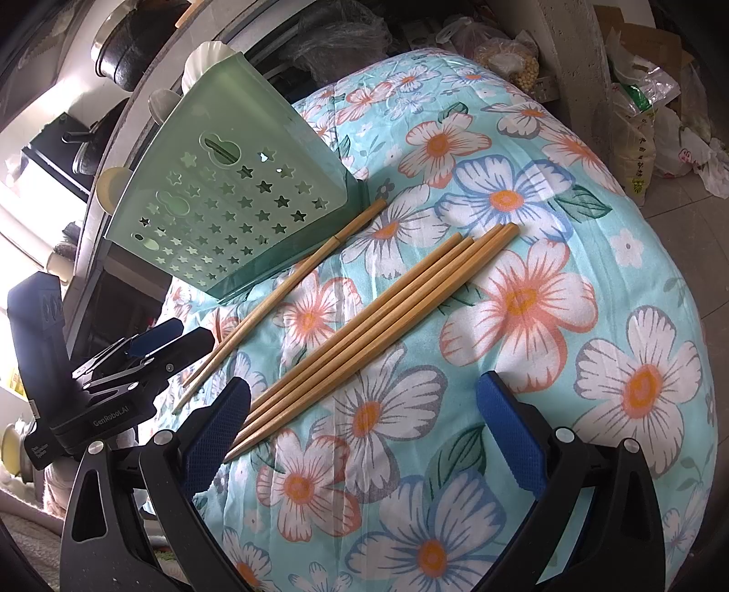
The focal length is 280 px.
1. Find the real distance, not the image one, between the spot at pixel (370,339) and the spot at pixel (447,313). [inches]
1.5in
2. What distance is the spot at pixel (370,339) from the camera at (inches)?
5.4in
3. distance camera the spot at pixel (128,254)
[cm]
74.5cm
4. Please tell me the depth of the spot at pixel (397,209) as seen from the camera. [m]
0.167m
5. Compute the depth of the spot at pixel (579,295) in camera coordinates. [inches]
3.5in
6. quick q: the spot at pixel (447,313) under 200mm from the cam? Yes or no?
yes
